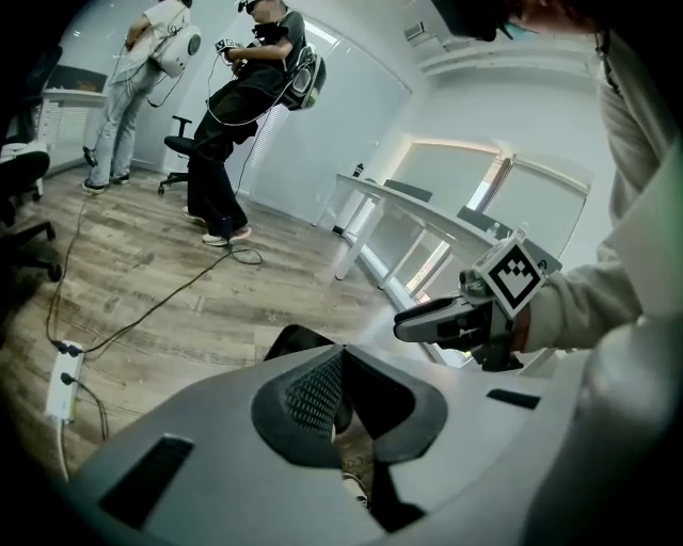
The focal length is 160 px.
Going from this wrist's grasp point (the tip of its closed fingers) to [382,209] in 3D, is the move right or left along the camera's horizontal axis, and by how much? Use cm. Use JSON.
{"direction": "right", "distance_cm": 24.8}

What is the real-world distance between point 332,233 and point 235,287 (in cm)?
173.2

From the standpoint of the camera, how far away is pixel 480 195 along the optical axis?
110.5 cm

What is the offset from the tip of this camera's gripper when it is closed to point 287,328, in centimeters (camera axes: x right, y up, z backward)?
(-14.8, -9.1, -25.9)

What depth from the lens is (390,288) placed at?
4.822 feet

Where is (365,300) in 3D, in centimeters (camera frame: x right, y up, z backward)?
(15.9, -22.9, -120.8)

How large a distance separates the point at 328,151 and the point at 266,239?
1.386 meters

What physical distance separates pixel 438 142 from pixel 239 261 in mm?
2381

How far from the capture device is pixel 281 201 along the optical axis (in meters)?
1.851

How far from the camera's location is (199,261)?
2.078ft

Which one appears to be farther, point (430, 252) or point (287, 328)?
point (430, 252)

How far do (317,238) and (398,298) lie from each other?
1.057m

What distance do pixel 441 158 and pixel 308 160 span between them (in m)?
1.554

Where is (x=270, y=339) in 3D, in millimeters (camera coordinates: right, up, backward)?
(-292, -274, -571)

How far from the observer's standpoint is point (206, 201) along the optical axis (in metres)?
0.679

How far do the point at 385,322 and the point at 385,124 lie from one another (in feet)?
7.884

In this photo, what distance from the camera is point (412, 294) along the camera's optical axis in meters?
1.467

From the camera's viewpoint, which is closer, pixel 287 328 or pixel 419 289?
pixel 287 328

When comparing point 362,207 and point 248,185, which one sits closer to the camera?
point 248,185

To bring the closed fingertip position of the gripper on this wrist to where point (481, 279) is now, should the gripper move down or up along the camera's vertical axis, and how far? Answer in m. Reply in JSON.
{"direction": "up", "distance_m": 0.042}

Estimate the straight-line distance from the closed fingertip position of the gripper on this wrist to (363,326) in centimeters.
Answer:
88.5

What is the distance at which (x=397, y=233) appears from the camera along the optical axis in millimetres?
1735

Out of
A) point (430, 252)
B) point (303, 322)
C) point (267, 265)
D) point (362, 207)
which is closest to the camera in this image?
point (303, 322)

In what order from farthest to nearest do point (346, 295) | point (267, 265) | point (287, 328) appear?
point (346, 295)
point (267, 265)
point (287, 328)

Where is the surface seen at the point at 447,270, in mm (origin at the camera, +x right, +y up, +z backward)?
(882, 0, -1240)

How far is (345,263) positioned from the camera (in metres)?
1.224

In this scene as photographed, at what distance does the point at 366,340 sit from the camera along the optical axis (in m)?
0.854
